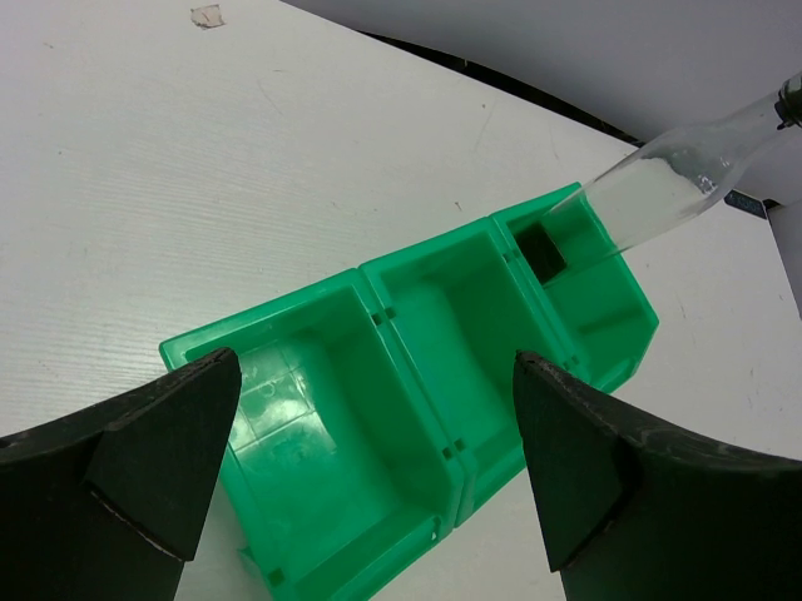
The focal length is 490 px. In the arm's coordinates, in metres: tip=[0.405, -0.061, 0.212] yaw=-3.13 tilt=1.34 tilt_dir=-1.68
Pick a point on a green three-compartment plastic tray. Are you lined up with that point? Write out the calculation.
Green three-compartment plastic tray: at (374, 432)
Spot straight below the gripper: (240, 445)
Error right in the image ~ 0.086 m
Error up in the image ~ 0.013 m
Image right, in the arm's axes = (cos(yaw), sin(yaw)) = (cos(-3.13), sin(-3.13)) = (-1.000, -0.012)
Image up, in the arm's axes = (-sin(yaw), cos(yaw)) = (0.012, -1.000)
Move = error right * image right + error up * image up = 0.086 * (-1.000, -0.012) + 0.013 * (0.012, -1.000) = (-0.086, -0.014) m
Target = tip + move = (0.405, -0.061) + (-0.086, -0.014) = (0.319, -0.075) m
Length of the move = sqrt((-0.086)**2 + (-0.014)**2) = 0.087 m
Lined up (within 0.02 m)? 0.087 >= 0.02, so no
